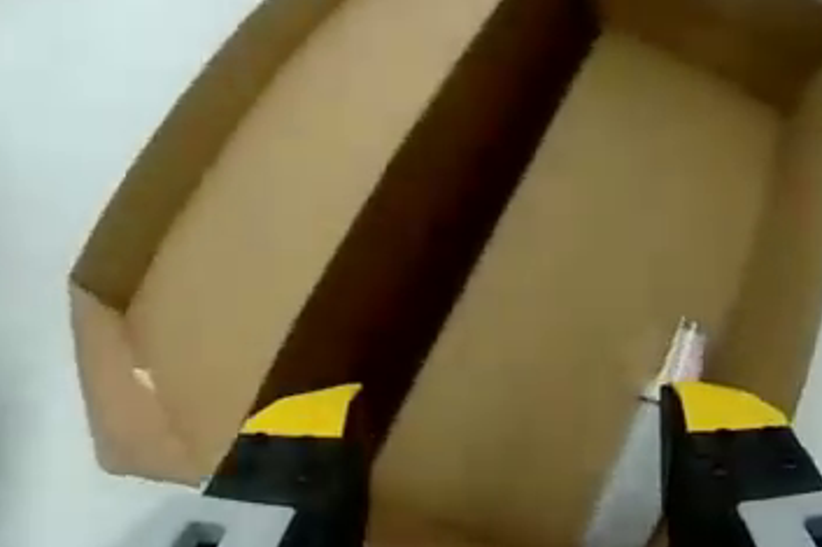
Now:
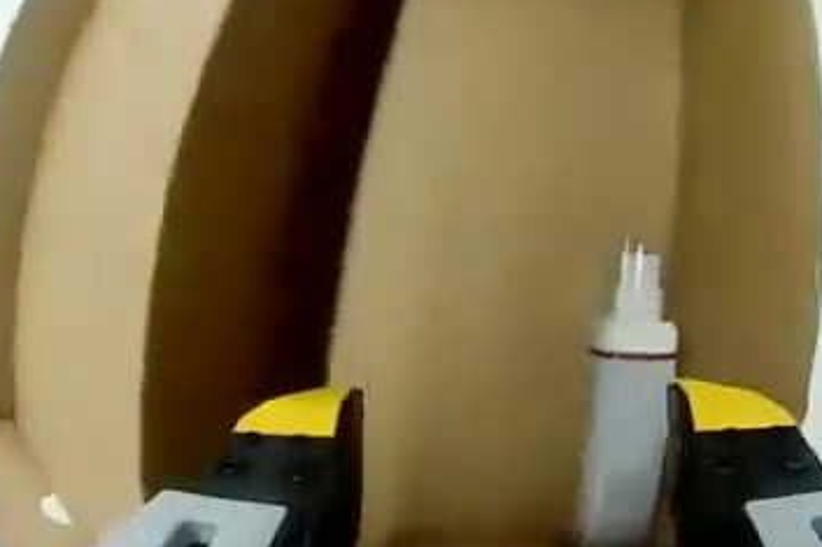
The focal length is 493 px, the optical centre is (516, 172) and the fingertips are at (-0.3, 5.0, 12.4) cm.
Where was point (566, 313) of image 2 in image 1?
[623, 364]
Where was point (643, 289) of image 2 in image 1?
[688, 357]
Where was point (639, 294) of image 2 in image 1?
[684, 360]
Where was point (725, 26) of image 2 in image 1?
[795, 169]
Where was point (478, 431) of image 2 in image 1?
[527, 446]
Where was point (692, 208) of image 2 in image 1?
[743, 306]
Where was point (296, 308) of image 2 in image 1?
[399, 323]
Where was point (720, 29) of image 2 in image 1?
[792, 171]
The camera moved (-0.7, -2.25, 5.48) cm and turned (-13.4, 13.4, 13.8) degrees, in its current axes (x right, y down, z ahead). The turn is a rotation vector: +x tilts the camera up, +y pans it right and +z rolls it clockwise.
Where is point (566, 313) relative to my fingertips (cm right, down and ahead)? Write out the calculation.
Same point in image 1: (623, 364)
Lens distortion: too large to triangulate
Depth ≈ 17.8 cm
Right of the camera = (x - centre x) * depth / focal length = (566 - 516) * 17.8 / 493 = 1.8 cm
Down from the camera = (y - centre y) * depth / focal length = (313 - 172) * 17.8 / 493 = 5.1 cm
From the fingertips = (right, down, depth) - fingertips = (1.8, 5.1, 17.8) - (-0.3, 5.0, 12.4) = (2.1, 0.1, 5.4) cm
Would closing now pinch that exact spot? no
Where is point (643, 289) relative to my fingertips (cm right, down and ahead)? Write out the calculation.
Same point in image 1: (688, 357)
Lens distortion: too large to triangulate
Depth ≈ 16.1 cm
Right of the camera ≈ 4.3 cm
Down from the camera ≈ 4.0 cm
From the fingertips = (right, down, depth) - fingertips = (4.3, 4.0, 16.1) - (-0.3, 5.0, 12.4) = (4.6, -1.0, 3.7) cm
Would closing now pinch that exact spot? no
